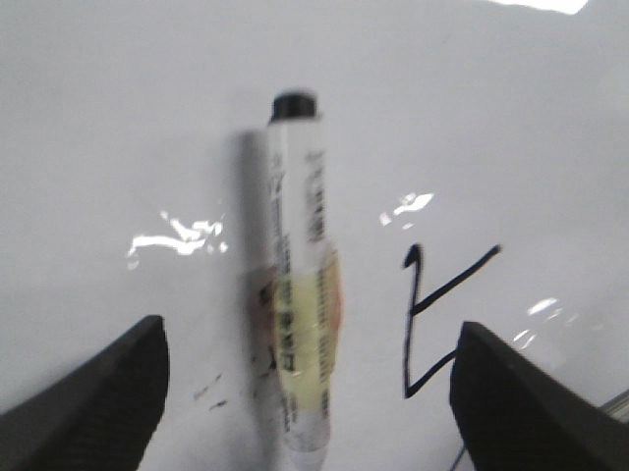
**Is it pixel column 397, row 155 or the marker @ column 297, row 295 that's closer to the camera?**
the marker @ column 297, row 295

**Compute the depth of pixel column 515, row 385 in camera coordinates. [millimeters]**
86 millimeters

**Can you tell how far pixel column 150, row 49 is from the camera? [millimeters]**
134 millimeters

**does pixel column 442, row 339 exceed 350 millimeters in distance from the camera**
no

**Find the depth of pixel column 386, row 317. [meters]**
0.188 meters

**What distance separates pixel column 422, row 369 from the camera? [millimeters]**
201 millimeters

